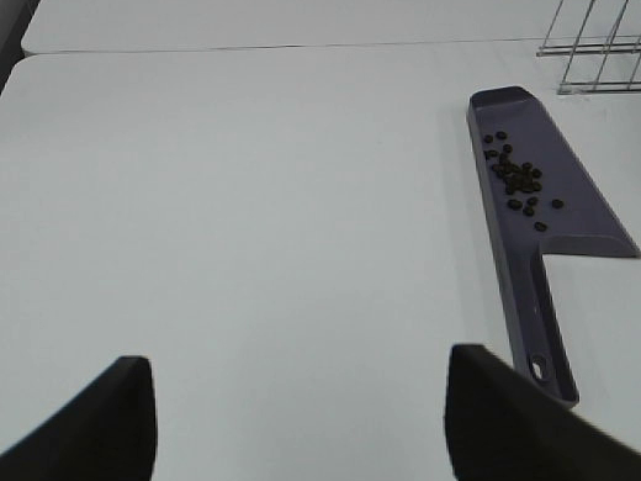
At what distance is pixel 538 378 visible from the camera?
37.8cm

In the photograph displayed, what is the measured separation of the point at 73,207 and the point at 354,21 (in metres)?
0.366

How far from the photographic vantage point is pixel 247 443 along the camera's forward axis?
0.360 metres

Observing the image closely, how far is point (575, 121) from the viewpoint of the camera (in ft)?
1.849

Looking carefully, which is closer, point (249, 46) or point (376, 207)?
point (376, 207)

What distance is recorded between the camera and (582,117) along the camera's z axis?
0.566m

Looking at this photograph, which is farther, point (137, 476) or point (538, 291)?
point (538, 291)

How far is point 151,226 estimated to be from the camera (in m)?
0.467

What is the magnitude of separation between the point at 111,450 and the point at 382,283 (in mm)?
354

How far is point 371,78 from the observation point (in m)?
0.598

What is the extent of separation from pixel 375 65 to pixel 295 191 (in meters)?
0.194

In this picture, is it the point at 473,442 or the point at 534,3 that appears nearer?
the point at 473,442

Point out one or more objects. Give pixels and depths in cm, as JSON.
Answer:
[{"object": "dustpan", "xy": [568, 217], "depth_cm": 47.8}]

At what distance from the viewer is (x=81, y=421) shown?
89mm

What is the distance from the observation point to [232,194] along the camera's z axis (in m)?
0.492

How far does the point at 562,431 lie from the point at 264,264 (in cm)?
36.7

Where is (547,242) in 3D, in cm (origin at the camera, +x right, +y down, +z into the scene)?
(16.8, 0.1, 46.0)

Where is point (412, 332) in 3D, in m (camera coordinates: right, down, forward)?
(0.062, 0.062, 0.413)
